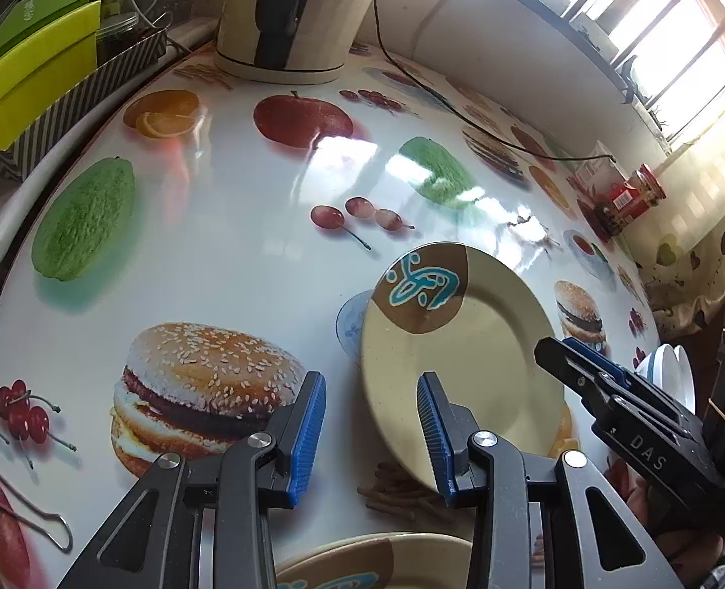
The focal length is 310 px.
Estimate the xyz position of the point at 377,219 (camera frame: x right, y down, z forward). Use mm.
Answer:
(9, -48, 195)

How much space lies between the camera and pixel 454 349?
6.42 inches

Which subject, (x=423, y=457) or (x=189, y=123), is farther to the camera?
(x=189, y=123)

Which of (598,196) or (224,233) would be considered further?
(598,196)

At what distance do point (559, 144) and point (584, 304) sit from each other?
43.4cm

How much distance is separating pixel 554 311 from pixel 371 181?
0.185 m

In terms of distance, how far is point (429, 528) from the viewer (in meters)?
0.123

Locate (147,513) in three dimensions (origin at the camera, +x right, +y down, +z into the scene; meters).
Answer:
(-0.052, 0.052, 0.046)

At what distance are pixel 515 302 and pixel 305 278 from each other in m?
0.135

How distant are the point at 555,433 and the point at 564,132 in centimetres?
58.9

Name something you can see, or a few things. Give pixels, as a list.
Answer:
- binder clip (30,513)

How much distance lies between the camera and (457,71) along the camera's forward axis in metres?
0.405

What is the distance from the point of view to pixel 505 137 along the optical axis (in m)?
0.365

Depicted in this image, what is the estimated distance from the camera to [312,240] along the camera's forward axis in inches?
6.72

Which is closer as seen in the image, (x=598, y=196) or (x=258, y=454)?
(x=258, y=454)

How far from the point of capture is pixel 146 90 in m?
0.178

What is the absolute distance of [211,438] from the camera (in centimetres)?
11.1

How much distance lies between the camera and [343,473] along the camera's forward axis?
0.405ft
